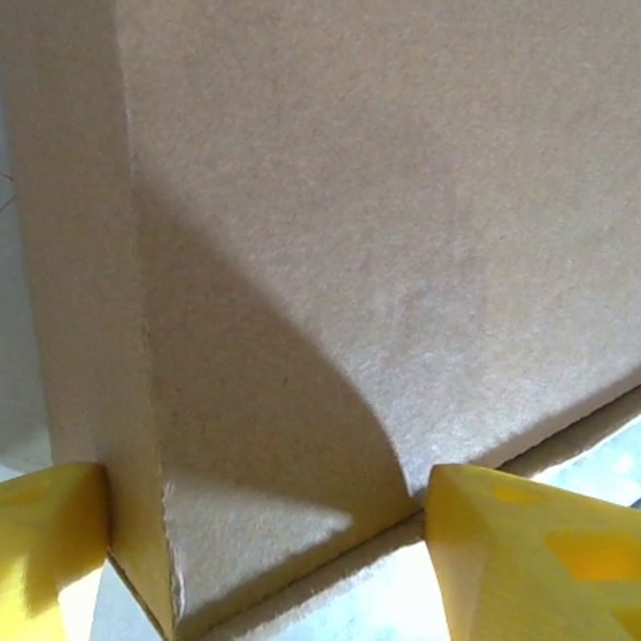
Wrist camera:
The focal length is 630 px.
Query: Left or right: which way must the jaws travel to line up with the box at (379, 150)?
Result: right
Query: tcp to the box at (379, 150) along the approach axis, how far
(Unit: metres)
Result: 0.012 m
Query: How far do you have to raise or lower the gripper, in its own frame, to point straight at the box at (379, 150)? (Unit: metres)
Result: up 0.049 m
